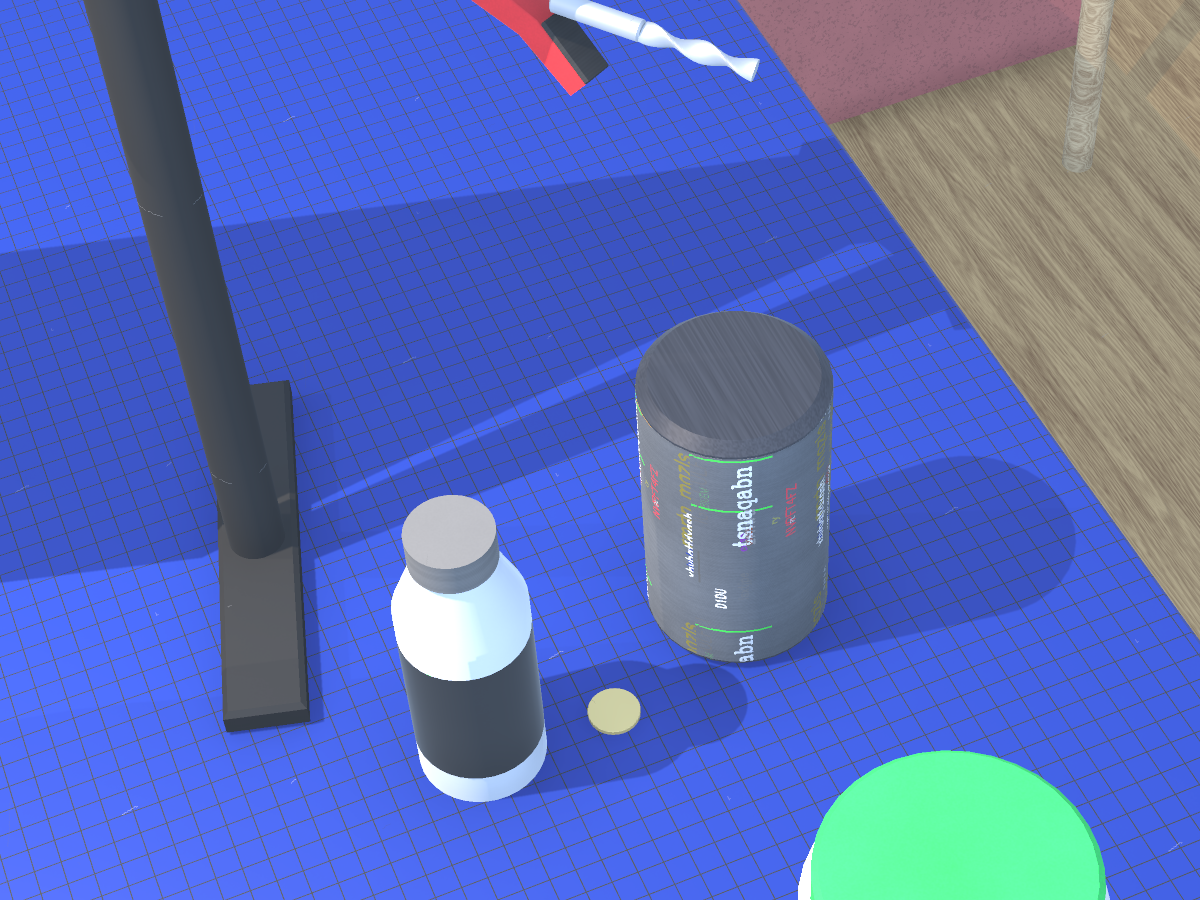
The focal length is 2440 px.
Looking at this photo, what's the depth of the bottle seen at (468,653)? Approx. 30.9 inches
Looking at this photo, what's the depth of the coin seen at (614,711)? Approx. 34.3 inches
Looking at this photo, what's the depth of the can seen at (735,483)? Approx. 31.6 inches
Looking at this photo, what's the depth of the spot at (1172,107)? Approx. 92.0 inches
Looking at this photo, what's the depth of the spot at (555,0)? Approx. 31.3 inches
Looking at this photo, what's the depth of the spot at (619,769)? Approx. 33.7 inches
